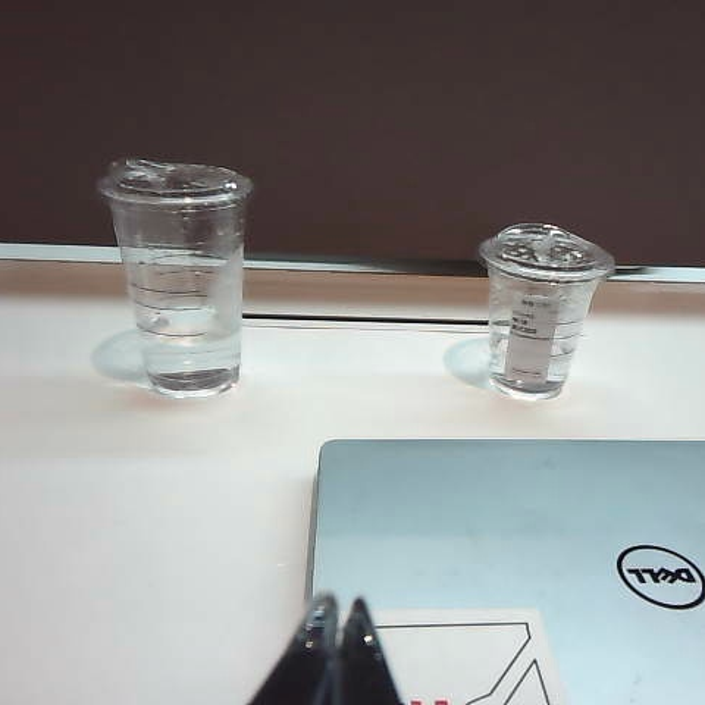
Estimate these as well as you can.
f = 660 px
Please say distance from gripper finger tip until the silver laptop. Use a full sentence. Distance from the claw tips to the silver laptop is estimated at 0.273 meters.
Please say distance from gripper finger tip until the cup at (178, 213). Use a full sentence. Distance from the claw tips to the cup at (178, 213) is estimated at 0.357 meters.
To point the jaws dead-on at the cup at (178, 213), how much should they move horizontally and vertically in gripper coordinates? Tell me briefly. Move the gripper 0.132 meters left and 0.042 meters down.
